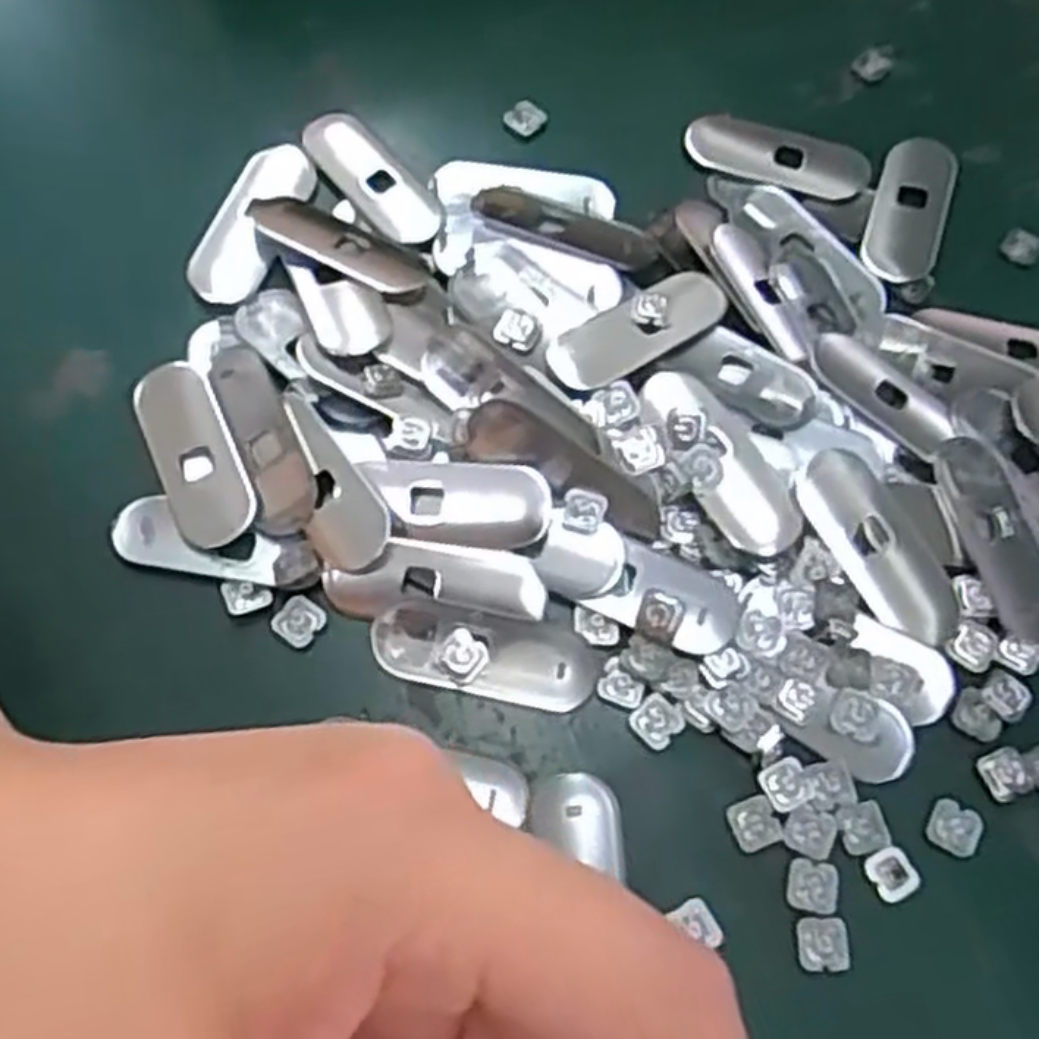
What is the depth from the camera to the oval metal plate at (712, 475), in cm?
25.1
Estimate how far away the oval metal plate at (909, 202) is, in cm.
29.1
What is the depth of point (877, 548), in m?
0.244
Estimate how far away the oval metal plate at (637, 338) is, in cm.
26.7
